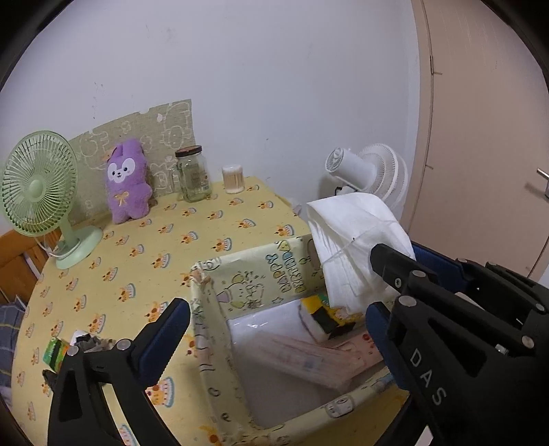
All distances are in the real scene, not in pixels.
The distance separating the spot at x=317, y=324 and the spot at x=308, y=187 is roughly 26.5 in.
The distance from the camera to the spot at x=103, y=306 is 9.7 in.
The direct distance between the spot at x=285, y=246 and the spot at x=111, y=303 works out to 11.7 in.
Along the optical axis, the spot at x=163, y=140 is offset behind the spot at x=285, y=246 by 11.7 in.
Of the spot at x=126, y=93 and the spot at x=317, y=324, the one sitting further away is the spot at x=126, y=93.
